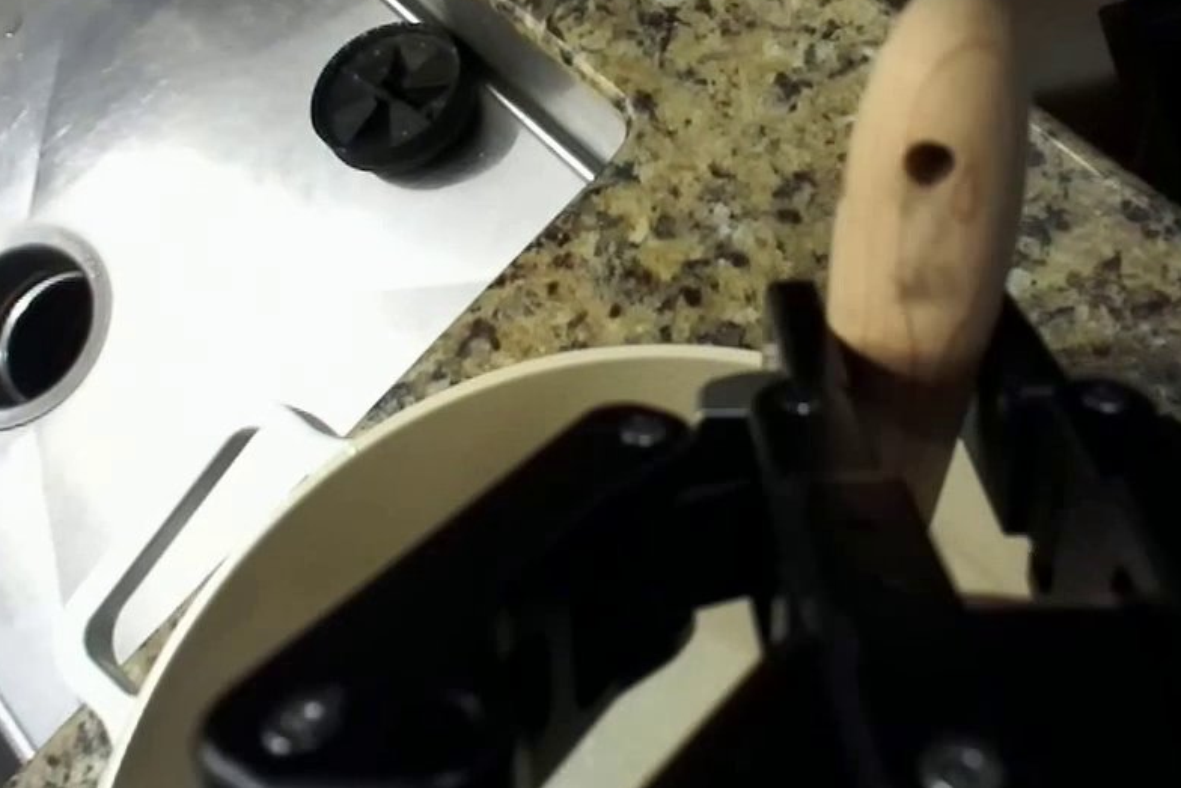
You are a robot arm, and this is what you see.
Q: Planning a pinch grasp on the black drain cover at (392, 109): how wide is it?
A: 8.2 cm
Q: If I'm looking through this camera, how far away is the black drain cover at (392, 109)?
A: 55.8 cm
